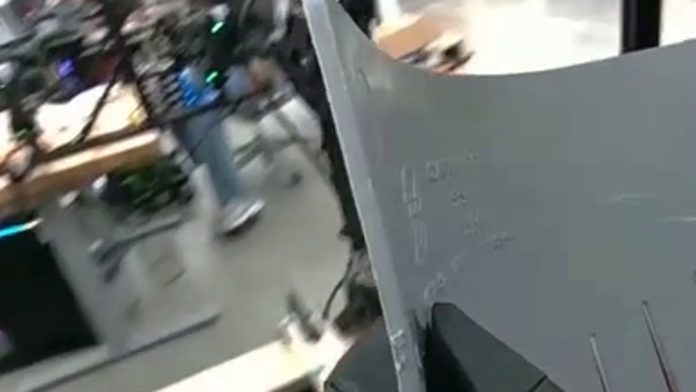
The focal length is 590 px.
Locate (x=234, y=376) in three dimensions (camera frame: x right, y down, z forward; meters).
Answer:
(-0.137, 0.219, 0.704)

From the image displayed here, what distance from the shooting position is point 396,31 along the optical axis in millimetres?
3784

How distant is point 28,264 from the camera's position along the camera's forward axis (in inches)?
80.37

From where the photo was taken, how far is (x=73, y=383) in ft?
6.651

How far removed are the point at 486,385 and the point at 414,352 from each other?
0.048 feet

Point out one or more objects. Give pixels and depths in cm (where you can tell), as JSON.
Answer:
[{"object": "grey sheet", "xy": [655, 247]}, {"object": "person", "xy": [205, 11], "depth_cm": 197.9}]

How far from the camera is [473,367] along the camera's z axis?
2.98 inches

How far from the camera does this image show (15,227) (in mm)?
1970

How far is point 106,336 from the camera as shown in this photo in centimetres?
211.2

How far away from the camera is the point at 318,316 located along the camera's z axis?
740 millimetres

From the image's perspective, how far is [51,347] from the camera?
7.231ft

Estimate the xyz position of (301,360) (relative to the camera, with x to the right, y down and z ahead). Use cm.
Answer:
(-5.5, 19.9, 70.1)

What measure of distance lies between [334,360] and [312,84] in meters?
0.327
